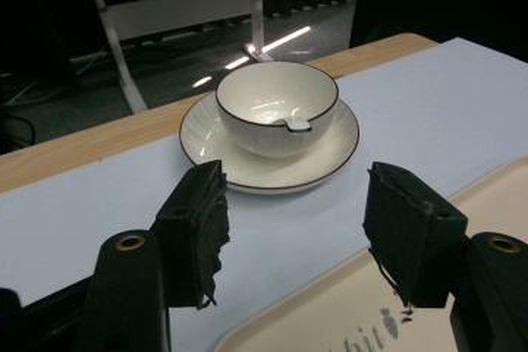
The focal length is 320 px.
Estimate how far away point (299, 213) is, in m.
0.286
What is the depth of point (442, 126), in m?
0.374
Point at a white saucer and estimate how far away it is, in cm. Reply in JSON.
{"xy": [258, 175], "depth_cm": 30.9}
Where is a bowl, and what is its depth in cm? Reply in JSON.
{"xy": [276, 97], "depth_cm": 34.5}
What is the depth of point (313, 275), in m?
0.245
